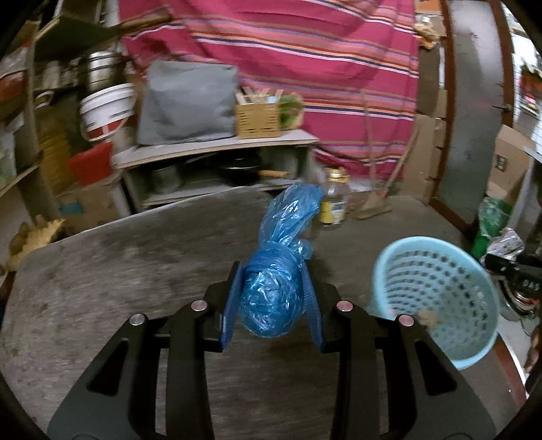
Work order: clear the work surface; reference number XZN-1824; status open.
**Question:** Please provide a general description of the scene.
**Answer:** A gripper is positioned over a dark grey surface in a cluttered room, with a crumpled blue item at its fingers and a round light-blue container to the right. Behind the surface stands a bench holding various household items, in front of a striped pink cloth.

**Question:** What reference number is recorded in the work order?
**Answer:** XZN-1824

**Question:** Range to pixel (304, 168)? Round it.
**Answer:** ~82 centimetres

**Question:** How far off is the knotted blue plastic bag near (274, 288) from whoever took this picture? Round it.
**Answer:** ~11 centimetres

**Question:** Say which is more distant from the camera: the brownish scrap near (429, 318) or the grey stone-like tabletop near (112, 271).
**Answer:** the brownish scrap

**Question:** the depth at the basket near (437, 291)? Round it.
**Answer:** ~31 centimetres

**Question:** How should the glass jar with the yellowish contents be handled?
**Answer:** Gently and upright, to avoid breakage

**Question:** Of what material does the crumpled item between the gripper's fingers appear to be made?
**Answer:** Thin plastic film

